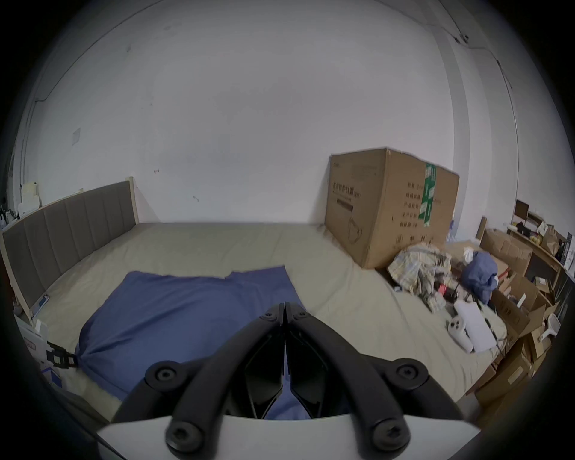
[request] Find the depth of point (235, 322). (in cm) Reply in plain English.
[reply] Along the camera's viewing axis, point (235, 322) is 38.5cm out.
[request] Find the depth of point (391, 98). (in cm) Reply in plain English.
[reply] Along the camera's viewing axis, point (391, 98) is 89.5cm out.
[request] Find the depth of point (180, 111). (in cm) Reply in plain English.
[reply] Along the camera's viewing axis, point (180, 111) is 84.1cm out.
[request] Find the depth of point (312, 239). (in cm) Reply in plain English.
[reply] Along the camera's viewing axis, point (312, 239) is 94.2cm out.
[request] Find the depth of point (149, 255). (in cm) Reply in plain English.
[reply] Along the camera's viewing axis, point (149, 255) is 62.5cm out.
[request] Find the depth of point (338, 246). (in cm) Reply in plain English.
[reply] Along the camera's viewing axis, point (338, 246) is 85.8cm out.
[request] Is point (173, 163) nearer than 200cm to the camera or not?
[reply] Yep.
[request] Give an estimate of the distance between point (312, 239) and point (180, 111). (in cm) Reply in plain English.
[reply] Straight-line distance, point (312, 239) to point (180, 111): 125.2cm.
